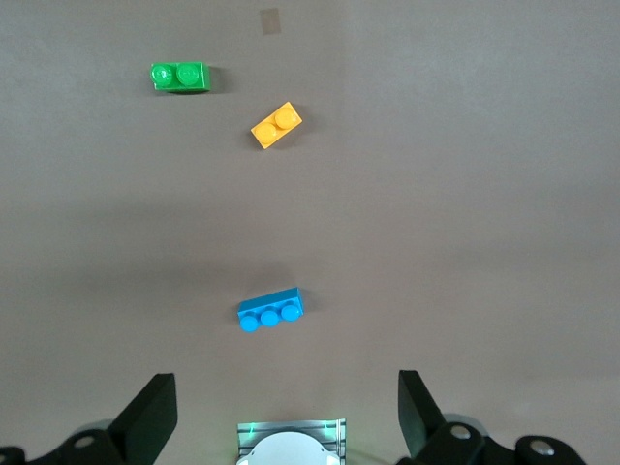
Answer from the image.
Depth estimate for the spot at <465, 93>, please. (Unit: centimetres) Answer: I'd estimate 52.5 cm.
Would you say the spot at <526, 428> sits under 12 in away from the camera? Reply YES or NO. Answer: NO
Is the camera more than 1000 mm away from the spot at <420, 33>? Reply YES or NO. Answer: NO
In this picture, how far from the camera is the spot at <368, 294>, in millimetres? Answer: Around 607 mm.
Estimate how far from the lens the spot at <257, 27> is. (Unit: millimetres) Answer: Approximately 488 mm.
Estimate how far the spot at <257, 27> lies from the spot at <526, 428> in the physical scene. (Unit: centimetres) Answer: I get 82.7 cm.
